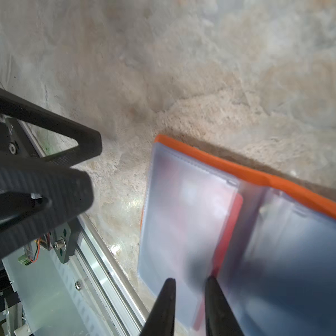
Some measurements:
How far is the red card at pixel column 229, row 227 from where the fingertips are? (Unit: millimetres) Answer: Something like 38 mm.
